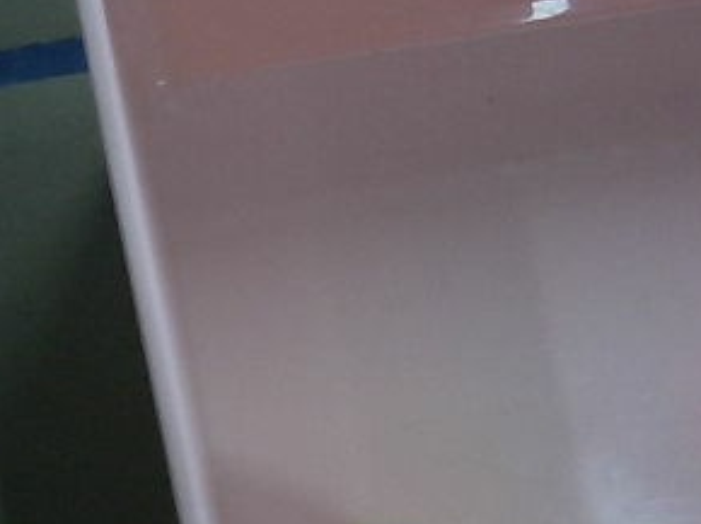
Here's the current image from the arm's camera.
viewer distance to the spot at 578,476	0.321 m
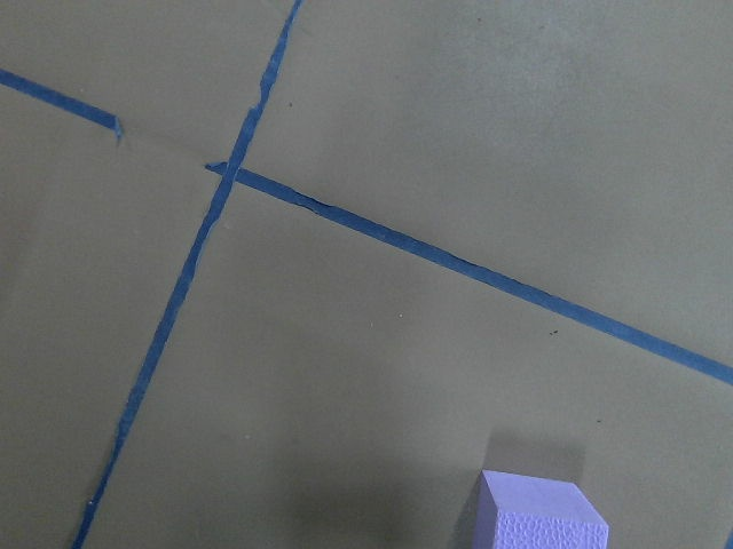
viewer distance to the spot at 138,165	0.368 m
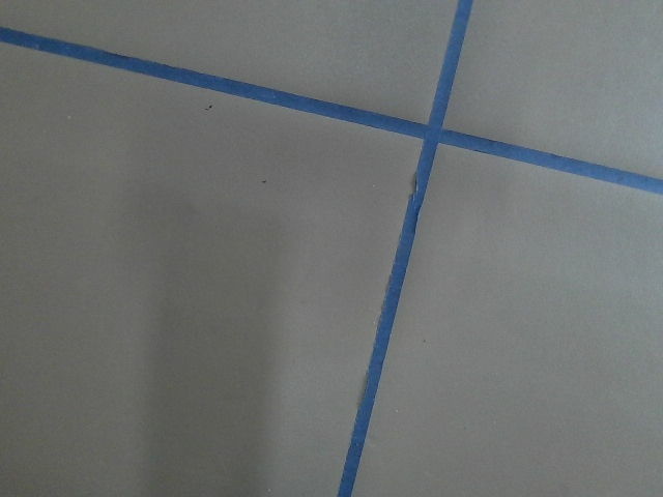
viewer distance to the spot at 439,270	0.345 m
